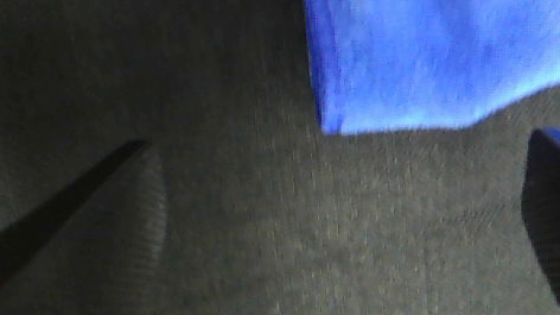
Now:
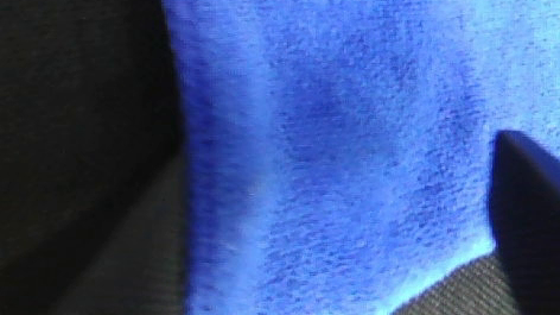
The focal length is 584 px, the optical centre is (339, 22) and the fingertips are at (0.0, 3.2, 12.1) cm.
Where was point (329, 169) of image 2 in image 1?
out of view
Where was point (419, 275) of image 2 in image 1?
[511, 83]
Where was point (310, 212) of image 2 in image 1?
[421, 30]
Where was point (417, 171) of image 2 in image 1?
[508, 3]
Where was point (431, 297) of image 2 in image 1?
[521, 104]
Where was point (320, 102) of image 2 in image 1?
out of view
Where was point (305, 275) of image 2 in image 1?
[419, 76]
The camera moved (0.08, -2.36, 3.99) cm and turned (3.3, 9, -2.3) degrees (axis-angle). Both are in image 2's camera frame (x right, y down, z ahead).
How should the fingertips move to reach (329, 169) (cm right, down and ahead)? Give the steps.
Match in image 1: out of view, so can't triangulate
Depth by eye ≈ 11.1 cm
Right of the camera = (x - centre x) × depth / focal length = (329 - 339) × 11.1 / 584 = -0.2 cm
Down from the camera = (y - centre y) × depth / focal length = (169 - 22) × 11.1 / 584 = 2.8 cm
From the fingertips = (right, down, depth) - fingertips = (-0.2, 2.8, 11.1) - (0.0, 3.2, 12.1) = (-0.2, -0.4, -1.0) cm
Between the fingers? yes
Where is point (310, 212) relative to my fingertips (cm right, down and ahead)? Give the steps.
Match in image 1: (421, 30)
Lens distortion: small
With the camera's turn undone = (421, 30) rotated by (-3.3, -9, 2.3) degrees = (328, 65)
Parallax in y = 65 - 212 = -147 px
Pixels from centre = 65 - 22 = 43 px
Depth = (focal length × move down - pixels from centre × move ahead) / parallax = (584 × (-2.36) - 43 × 3.99) / (-147) = (-1378.24 - 171.57) / (-147) = -1549.81 / (-147) = 10.5 cm
Right of the camera = (x - centre x) × depth / focal length = (310 - 339) × 10.5 / 584 = -0.5 cm
Down from the camera = (y - centre y) × depth / focal length = (212 - 22) × 10.5 / 584 = 3.4 cm
From the fingertips = (right, down, depth) - fingertips = (-0.5, 3.4, 10.5) - (0.0, 3.2, 12.1) = (-0.5, 0.2, -1.6) cm
Between the fingers? yes
